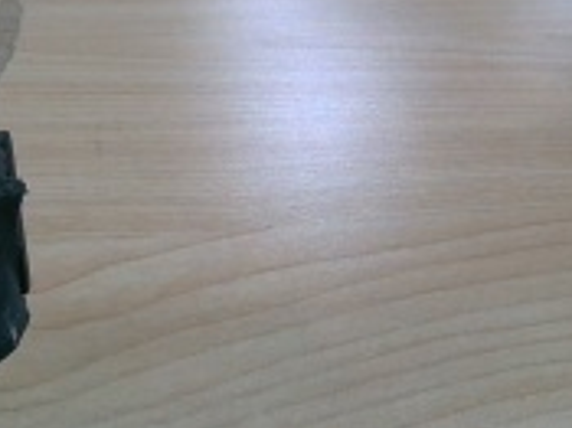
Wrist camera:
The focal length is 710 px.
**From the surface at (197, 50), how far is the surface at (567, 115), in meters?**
~0.127 m

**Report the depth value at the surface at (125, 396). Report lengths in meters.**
~0.143 m

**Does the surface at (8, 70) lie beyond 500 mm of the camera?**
no

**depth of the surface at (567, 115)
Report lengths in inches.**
~9.2 in

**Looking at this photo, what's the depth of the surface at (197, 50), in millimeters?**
~243 mm

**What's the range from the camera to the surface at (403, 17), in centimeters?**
~27.5 cm

